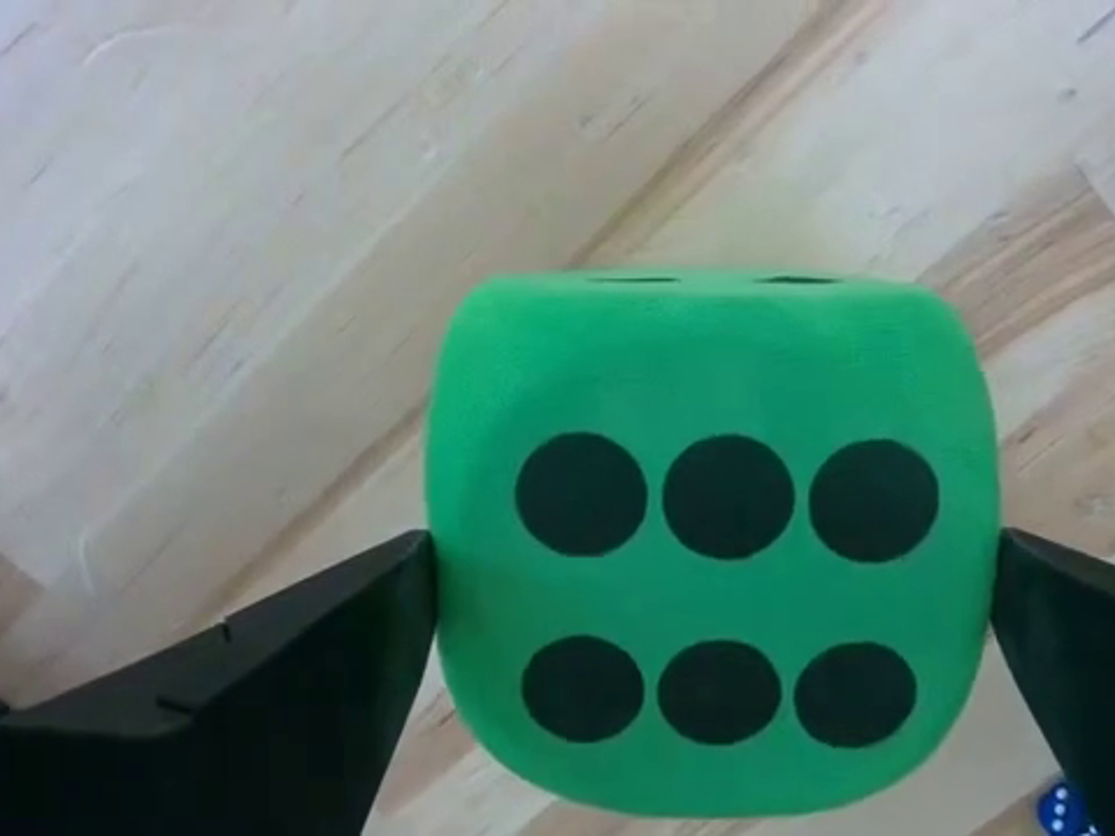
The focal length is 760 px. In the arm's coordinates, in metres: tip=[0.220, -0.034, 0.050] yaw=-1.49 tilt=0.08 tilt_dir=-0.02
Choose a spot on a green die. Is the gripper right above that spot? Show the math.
Green die: at (709, 570)
Spot straight below the gripper: (717, 555)
Offset right in the image ≈ -0.002 m
Offset up in the image ≈ 0.003 m
Image right, in the arm's axes = (cos(yaw), sin(yaw)) = (cos(-1.49), sin(-1.49)) = (0.081, -0.997)
Image up, in the arm's axes = (-sin(yaw), cos(yaw)) = (0.997, 0.081)
Move = offset right × image right + offset up × image up = -0.002 × (0.081, -0.997) + 0.003 × (0.997, 0.081) = (0.003, 0.002) m
New position = tip + move = (0.220, -0.034) + (0.003, 0.002) = (0.223, -0.032) m
Length of the move = √(0.003² + 0.002²) = 0.004 m
Lined up (within 0.02 m)? 0.004 < 0.02, so yes
